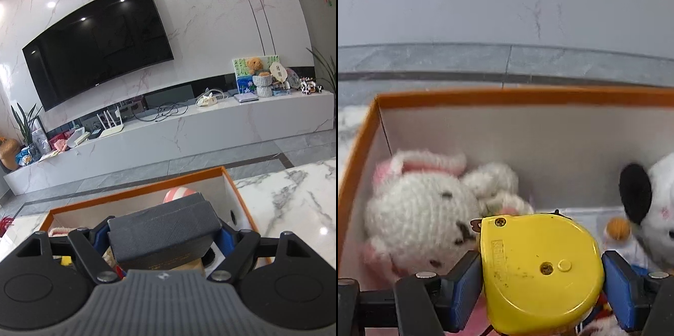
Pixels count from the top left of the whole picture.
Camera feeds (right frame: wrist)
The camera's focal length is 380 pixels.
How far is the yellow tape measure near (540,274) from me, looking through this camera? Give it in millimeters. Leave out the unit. 125
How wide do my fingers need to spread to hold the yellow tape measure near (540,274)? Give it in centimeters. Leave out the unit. 4.1
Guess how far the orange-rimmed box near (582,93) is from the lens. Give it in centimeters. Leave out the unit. 20.1
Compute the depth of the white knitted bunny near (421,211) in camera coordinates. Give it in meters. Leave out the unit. 0.158
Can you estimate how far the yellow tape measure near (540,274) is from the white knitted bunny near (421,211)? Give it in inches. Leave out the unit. 2.5
